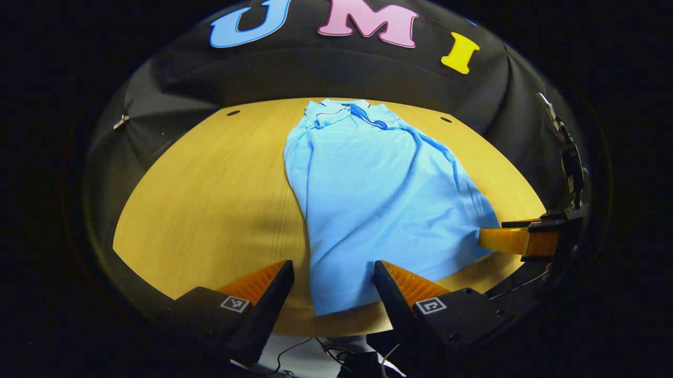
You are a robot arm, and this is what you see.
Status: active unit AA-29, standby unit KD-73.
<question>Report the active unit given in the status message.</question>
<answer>AA-29</answer>
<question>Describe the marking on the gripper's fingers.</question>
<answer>Each finger has a small black-and-white square tag on it.</answer>
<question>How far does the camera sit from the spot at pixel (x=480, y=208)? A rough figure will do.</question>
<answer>18 centimeters</answer>
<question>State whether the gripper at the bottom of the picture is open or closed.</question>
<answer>open</answer>
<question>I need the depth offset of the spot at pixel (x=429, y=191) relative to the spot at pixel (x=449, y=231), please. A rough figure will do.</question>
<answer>5 centimeters</answer>
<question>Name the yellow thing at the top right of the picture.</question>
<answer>a letter I</answer>
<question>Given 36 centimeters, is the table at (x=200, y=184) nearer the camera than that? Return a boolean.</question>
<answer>True</answer>
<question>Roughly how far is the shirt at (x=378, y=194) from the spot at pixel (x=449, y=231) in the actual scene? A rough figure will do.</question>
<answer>11 centimeters</answer>
